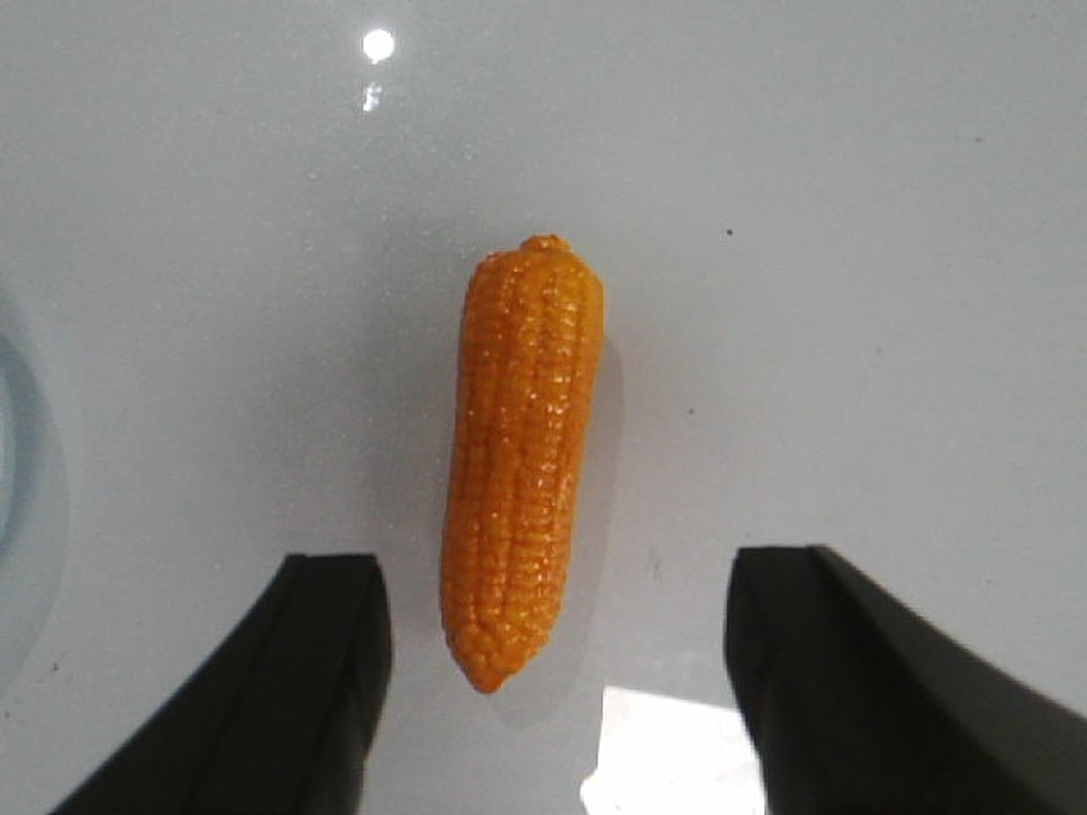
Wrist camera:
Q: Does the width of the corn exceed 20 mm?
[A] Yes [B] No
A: A
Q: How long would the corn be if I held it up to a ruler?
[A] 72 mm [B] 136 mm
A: B
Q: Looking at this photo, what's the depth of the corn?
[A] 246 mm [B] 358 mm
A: A
